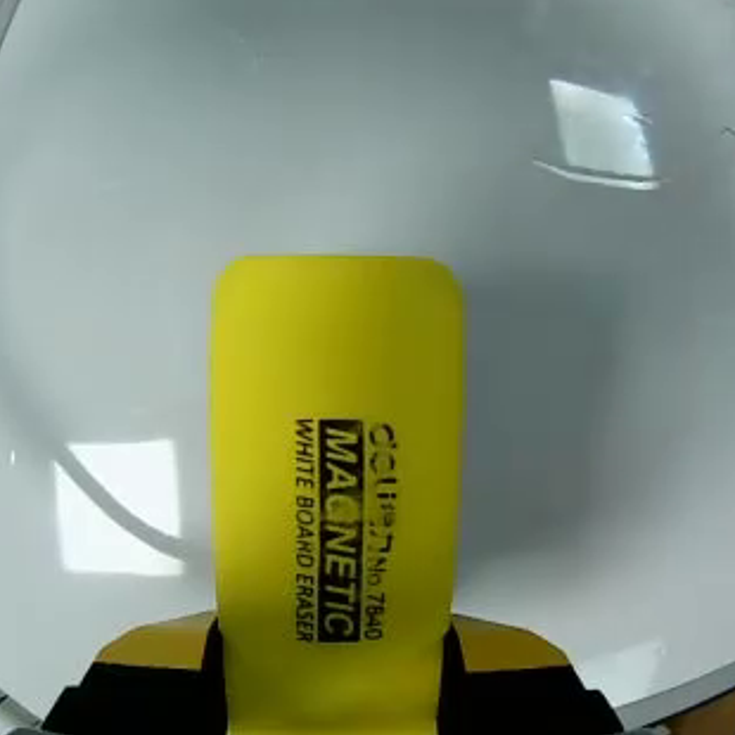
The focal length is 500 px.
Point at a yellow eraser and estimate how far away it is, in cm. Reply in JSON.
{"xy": [337, 347], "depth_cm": 8.6}
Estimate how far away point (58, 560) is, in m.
0.145
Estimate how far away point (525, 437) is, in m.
0.156
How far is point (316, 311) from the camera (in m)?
0.086
